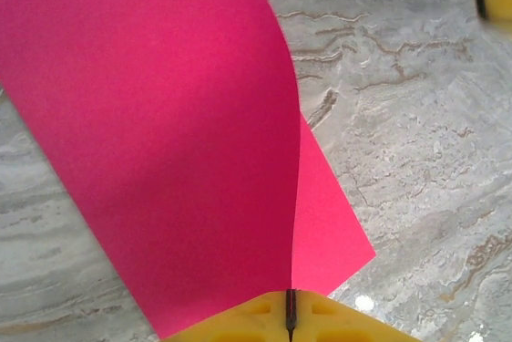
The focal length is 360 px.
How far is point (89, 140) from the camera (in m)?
0.123
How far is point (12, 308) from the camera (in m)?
0.112
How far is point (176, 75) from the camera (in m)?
0.136
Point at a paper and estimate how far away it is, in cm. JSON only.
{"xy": [146, 72], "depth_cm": 13.2}
